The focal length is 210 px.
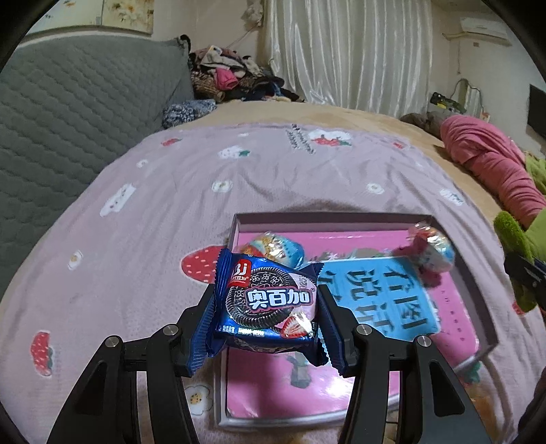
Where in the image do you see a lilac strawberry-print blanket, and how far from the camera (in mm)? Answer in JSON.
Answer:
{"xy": [170, 191], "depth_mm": 336}

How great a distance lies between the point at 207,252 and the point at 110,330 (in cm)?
15.0

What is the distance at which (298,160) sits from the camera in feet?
1.378

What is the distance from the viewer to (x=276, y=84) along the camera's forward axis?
149.3 cm

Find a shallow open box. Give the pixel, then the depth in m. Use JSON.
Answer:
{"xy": [327, 217], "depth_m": 0.265}

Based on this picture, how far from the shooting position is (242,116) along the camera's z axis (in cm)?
82.8

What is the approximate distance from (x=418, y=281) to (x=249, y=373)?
218mm

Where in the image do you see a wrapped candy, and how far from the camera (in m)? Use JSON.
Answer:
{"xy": [276, 247], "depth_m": 0.192}

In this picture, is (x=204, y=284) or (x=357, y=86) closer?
(x=204, y=284)

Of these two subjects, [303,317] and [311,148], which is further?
[311,148]

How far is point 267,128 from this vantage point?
1.957ft

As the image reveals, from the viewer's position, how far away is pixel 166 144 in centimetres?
51.4

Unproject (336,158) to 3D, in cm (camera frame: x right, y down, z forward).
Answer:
(15.0, -16.7, 43.3)

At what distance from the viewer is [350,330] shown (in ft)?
0.255

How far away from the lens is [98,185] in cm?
35.7

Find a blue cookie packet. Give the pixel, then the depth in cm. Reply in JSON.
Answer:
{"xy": [268, 303], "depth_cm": 10.2}

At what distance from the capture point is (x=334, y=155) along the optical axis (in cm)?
44.7

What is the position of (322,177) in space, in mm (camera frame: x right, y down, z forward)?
(95, -102, 363)

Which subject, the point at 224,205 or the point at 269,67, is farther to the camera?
the point at 269,67

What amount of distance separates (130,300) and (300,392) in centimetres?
19.3

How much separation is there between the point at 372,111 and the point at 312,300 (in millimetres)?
2733
